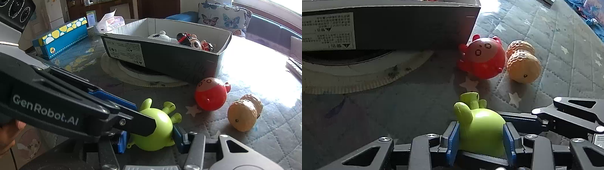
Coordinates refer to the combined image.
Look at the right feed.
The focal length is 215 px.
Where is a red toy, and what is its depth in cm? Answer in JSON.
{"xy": [484, 59], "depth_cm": 23.9}
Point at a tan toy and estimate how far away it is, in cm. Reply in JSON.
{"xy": [523, 62], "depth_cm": 26.6}
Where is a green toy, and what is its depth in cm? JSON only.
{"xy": [481, 133], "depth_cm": 15.9}
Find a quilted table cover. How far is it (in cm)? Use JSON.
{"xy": [566, 52], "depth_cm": 41.3}
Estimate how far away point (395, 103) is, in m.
0.209
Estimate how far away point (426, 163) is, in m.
0.076
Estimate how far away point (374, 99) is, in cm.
20.2
